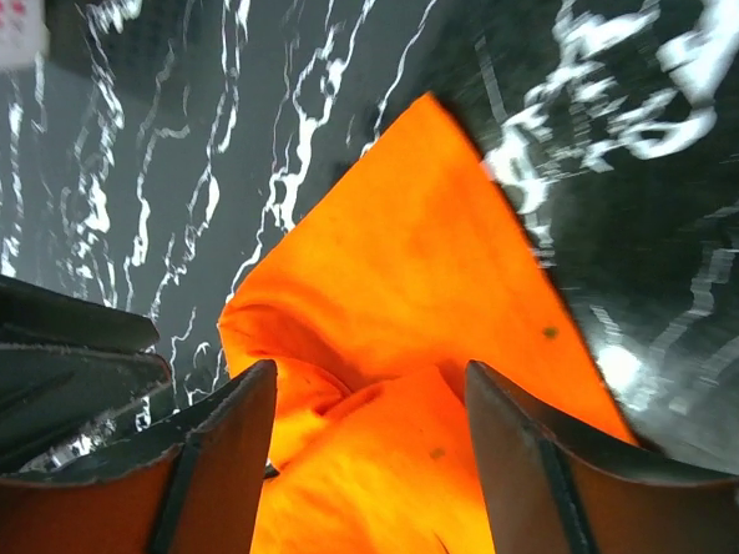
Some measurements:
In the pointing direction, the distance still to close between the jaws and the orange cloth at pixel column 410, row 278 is sixty-six millimetres.
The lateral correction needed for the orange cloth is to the right.
